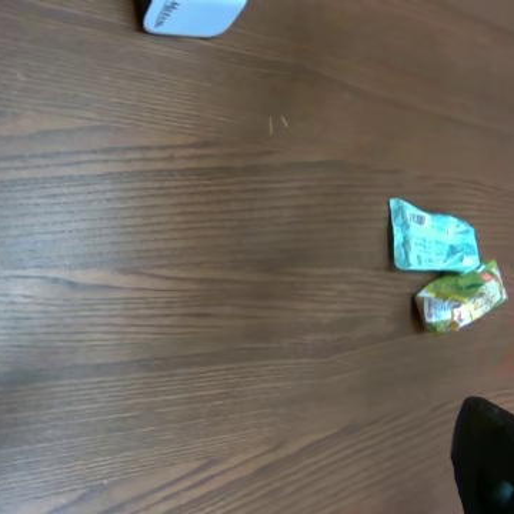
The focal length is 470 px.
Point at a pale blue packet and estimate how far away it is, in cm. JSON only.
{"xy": [436, 247], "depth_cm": 54.3}
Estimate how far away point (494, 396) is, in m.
0.599
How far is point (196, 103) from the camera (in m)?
0.427
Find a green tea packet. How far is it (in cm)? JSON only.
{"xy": [454, 300], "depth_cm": 52.7}
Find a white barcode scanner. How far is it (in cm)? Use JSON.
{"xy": [192, 22], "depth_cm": 40.6}
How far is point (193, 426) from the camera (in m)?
0.390
